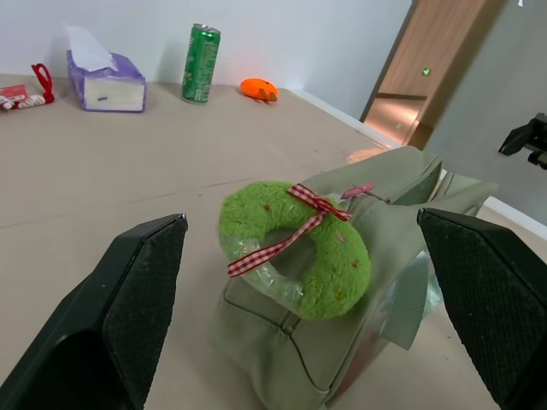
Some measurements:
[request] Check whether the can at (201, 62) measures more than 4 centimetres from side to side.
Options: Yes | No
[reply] Yes
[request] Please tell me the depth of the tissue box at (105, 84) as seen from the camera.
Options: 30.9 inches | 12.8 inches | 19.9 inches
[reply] 19.9 inches
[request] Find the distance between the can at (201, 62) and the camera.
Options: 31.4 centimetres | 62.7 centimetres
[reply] 62.7 centimetres
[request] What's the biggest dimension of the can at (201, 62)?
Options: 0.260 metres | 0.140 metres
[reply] 0.140 metres
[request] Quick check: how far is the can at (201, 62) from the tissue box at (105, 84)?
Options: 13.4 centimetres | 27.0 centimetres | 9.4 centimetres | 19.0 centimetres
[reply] 19.0 centimetres
